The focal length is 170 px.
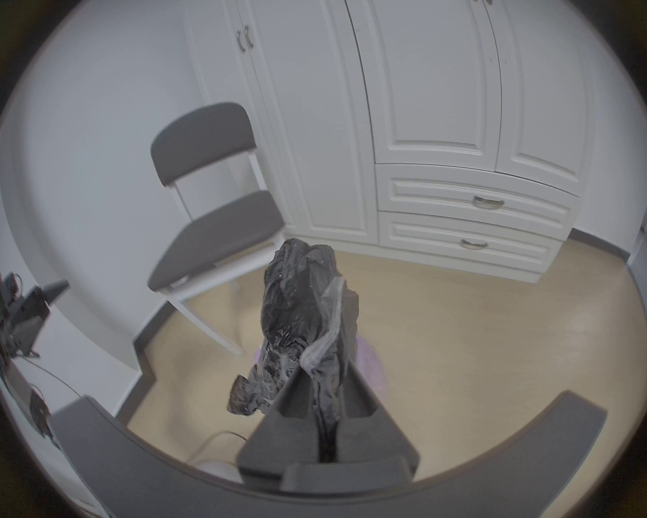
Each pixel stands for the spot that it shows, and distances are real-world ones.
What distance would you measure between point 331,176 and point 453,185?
0.45 metres

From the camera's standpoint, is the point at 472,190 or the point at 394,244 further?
the point at 394,244

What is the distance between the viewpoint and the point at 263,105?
540 millimetres

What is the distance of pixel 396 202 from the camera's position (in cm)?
60.9

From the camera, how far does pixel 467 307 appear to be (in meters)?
0.54

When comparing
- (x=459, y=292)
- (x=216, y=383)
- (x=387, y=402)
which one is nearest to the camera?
(x=387, y=402)

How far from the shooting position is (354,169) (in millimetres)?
597

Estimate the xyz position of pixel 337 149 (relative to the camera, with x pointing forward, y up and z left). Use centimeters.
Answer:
(57.1, 39.8, -5.3)

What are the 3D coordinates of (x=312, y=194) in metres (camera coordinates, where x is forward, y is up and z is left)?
(0.759, 0.294, 0.048)

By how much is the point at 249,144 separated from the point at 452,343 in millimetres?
975

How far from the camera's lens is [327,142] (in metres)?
0.57

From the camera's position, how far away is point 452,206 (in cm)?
51.0

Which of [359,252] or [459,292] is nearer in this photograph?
[459,292]

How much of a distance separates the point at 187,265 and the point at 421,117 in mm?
731

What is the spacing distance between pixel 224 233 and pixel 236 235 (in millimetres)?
50

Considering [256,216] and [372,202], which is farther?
[372,202]

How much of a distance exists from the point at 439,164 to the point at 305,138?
1.581ft

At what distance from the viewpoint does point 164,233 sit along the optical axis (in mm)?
766

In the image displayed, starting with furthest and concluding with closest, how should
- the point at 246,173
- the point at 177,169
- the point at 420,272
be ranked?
1. the point at 246,173
2. the point at 420,272
3. the point at 177,169

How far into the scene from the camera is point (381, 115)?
1.412 ft

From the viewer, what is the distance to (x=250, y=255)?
0.40 m

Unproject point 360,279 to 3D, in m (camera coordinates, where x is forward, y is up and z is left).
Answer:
(0.774, -0.089, -0.165)

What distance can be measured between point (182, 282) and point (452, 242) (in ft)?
2.99
